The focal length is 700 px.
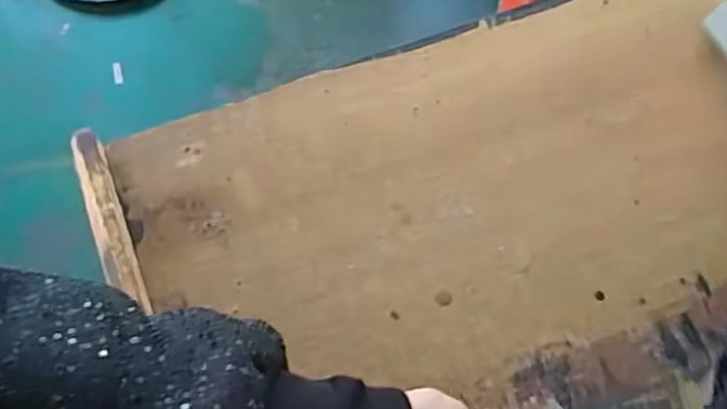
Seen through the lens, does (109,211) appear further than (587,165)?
No

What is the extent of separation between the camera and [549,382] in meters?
0.412

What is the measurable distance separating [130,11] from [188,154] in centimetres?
114.6

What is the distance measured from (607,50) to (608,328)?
7.36 inches

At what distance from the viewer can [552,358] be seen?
417 millimetres

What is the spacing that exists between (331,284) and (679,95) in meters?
0.268

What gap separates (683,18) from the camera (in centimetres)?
48.7

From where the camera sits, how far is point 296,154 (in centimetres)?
44.4

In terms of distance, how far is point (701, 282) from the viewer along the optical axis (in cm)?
43.8

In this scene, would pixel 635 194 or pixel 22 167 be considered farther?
pixel 22 167

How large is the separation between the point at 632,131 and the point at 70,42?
50.77 inches

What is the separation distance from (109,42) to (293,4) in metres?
0.396

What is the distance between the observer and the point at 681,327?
0.429m

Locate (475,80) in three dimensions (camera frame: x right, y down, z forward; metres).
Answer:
(0.075, -0.083, 0.468)

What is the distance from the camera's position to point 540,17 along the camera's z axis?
48.4 centimetres

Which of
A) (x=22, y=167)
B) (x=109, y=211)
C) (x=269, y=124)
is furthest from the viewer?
(x=22, y=167)

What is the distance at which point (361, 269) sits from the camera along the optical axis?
42.6 centimetres

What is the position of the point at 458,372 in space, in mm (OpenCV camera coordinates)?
(54, 95, 410)

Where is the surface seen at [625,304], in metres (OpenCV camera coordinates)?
(0.157, 0.059, 0.431)

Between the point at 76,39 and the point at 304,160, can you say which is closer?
the point at 304,160

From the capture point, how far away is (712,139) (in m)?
0.470

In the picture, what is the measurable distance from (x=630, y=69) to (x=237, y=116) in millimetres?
265

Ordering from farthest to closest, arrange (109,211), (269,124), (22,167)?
(22,167), (269,124), (109,211)
